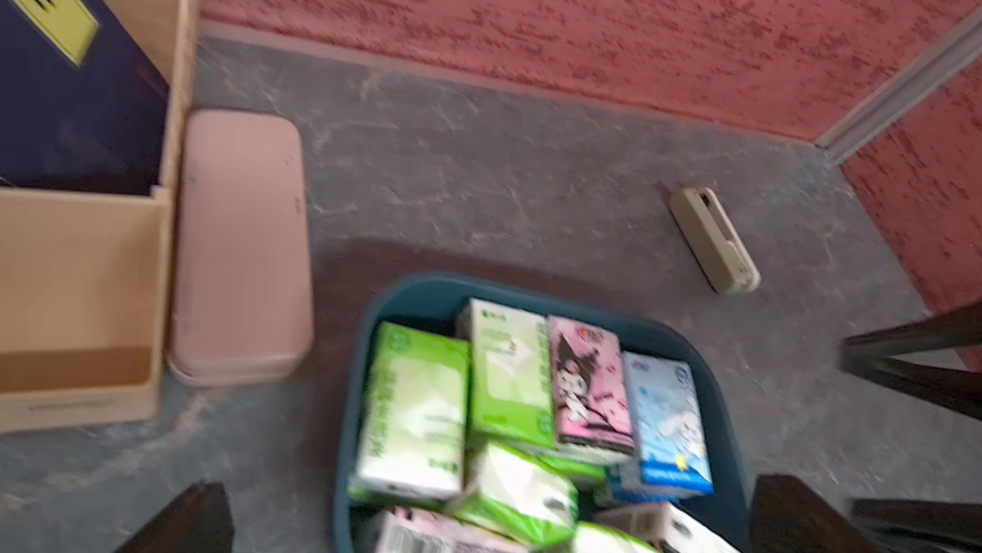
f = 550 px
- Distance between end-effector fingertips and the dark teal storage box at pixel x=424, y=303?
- 9.1 inches
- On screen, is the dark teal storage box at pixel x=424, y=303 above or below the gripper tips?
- above
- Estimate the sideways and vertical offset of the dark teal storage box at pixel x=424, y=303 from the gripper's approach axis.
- left by 1.5 inches, down by 4.4 inches
